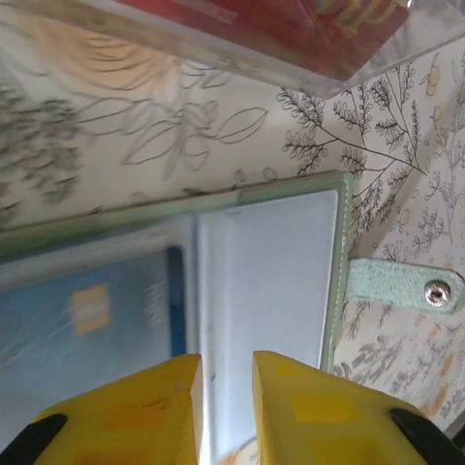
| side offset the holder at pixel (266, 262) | right by 0.5in |
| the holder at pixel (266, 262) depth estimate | 4.9in |
